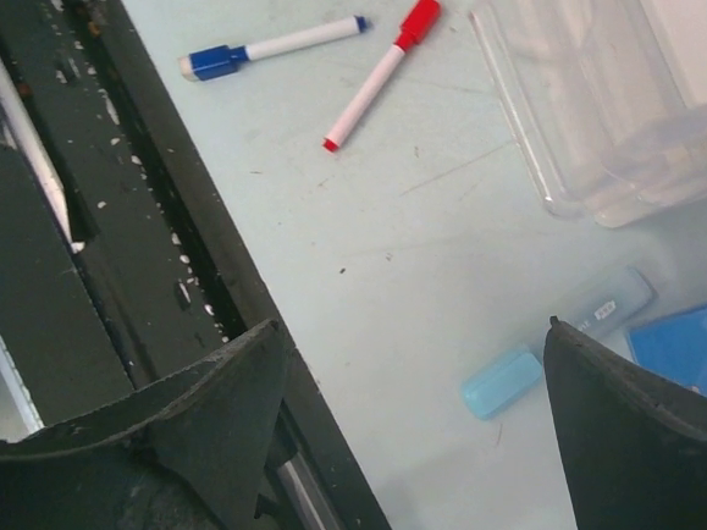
Along the image's horizontal axis, which side of the blue-capped marker at 215,62 do the jaws fall on? Right
In this photo, with respect to the blue-capped marker at 215,62, does the red-capped marker at 424,15 appear left or right? Right
